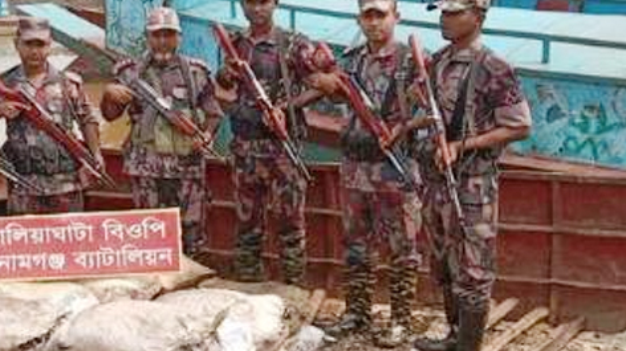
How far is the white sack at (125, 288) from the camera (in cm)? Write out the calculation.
Endpoints: (81, 285), (160, 280)
Physical size ≈ 36.6 cm
Size in the image = √((160 - 81)² + (285 - 280)²) = 79 px
Focal length ≈ 1040 px
Depth = focal length · physical size / size in the image = 1040 · 36.6 / 79 = 481.8 cm
